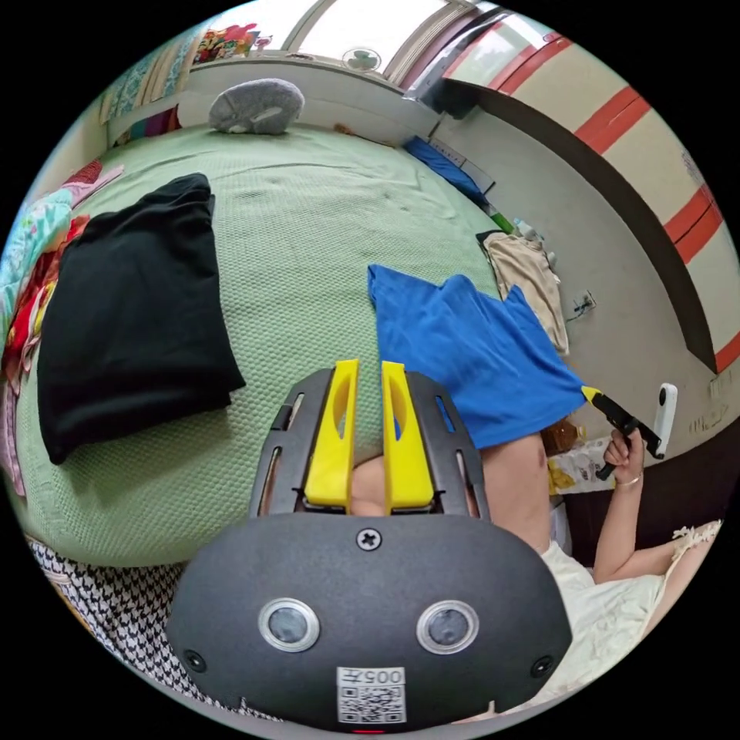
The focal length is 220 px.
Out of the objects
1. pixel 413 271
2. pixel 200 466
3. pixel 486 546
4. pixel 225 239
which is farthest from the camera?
pixel 413 271

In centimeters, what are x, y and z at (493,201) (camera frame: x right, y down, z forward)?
(72.4, -104.0, 93.4)

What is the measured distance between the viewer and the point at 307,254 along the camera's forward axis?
281 millimetres

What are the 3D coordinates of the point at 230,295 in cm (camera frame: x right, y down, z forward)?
(-16.9, -9.2, 21.2)

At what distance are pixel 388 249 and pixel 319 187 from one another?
0.23 metres

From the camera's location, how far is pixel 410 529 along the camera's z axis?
4.8cm

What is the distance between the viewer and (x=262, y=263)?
243 mm

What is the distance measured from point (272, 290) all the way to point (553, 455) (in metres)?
1.51

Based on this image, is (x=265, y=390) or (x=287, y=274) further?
(x=287, y=274)

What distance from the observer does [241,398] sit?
0.20 meters

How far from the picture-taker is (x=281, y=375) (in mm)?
218

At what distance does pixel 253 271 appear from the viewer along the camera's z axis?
0.23m

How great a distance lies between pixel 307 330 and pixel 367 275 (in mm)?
142

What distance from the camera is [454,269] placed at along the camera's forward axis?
1.372 ft

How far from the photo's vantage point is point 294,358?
22.8cm

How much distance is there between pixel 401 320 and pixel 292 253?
0.19 metres

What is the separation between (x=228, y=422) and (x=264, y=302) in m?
0.14

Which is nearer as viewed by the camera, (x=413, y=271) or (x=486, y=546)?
(x=486, y=546)

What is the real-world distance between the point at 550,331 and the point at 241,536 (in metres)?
0.61

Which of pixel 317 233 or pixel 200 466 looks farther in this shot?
pixel 317 233

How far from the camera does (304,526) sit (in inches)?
1.87

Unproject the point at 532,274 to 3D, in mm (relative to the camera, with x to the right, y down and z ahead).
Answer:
(409, -256, 435)

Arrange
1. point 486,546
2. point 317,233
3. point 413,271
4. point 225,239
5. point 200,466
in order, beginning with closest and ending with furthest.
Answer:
point 486,546 → point 200,466 → point 225,239 → point 317,233 → point 413,271
